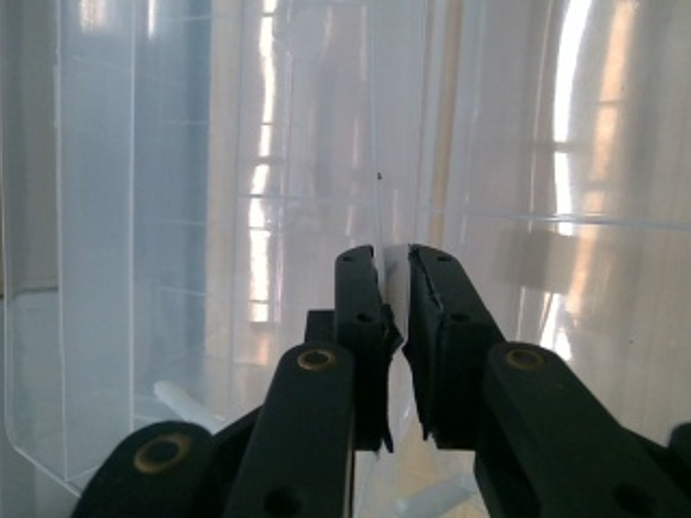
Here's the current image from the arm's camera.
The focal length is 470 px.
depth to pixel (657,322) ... 23.4 cm.
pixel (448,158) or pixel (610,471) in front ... Pixel (610,471).
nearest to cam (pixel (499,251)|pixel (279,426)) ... Pixel (279,426).
